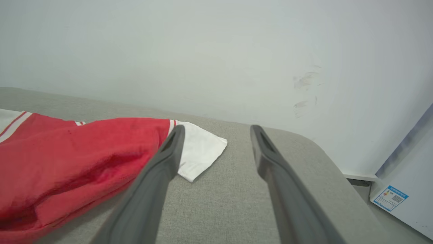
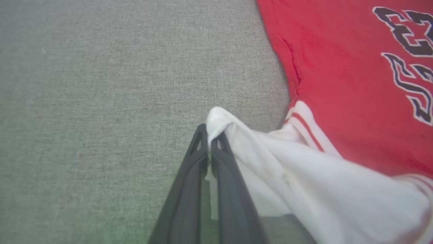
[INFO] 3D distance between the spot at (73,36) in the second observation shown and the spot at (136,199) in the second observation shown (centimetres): 16.1
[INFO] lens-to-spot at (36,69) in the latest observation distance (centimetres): 13.1
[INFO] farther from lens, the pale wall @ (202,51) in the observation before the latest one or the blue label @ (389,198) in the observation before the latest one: blue label
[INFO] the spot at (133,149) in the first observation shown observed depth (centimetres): 23.7
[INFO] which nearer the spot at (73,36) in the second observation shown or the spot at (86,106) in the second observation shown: spot at (86,106) in the second observation shown
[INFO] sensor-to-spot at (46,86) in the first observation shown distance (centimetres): 64.2
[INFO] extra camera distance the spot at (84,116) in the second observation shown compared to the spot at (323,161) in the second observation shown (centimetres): 2.5
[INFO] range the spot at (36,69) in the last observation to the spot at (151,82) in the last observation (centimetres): 10.3
